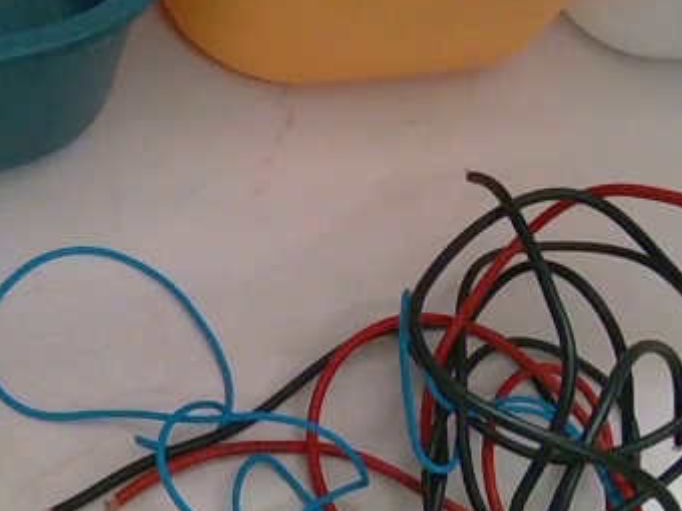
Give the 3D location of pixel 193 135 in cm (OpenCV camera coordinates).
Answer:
(-4.5, -3.6, 24.1)

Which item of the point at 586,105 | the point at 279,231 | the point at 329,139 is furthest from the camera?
the point at 586,105

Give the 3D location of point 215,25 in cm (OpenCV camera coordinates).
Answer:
(-3.7, -6.7, 23.7)

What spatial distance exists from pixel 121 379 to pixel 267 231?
0.064 m

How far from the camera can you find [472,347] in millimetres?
243

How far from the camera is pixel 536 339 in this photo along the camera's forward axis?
250mm

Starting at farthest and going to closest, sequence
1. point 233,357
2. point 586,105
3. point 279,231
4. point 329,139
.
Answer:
point 586,105 → point 329,139 → point 279,231 → point 233,357

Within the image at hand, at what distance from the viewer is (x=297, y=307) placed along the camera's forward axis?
0.747ft

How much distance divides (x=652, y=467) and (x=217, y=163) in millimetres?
164

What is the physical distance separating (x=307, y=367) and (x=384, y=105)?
10.2cm

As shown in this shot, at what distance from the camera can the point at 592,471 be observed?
0.240 meters

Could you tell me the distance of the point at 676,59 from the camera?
345 mm

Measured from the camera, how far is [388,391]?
226 mm

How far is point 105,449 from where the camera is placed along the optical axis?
0.189 m

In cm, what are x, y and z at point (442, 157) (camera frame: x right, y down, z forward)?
(3.3, -3.2, 27.4)

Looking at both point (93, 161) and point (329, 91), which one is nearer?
point (93, 161)

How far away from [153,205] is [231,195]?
0.024 meters

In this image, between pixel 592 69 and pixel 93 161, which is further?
pixel 592 69

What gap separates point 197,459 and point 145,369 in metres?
0.028

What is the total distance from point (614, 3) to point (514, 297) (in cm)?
12.4

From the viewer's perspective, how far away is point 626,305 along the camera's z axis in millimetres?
275

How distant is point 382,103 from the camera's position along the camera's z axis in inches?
10.82

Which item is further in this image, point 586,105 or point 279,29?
point 586,105
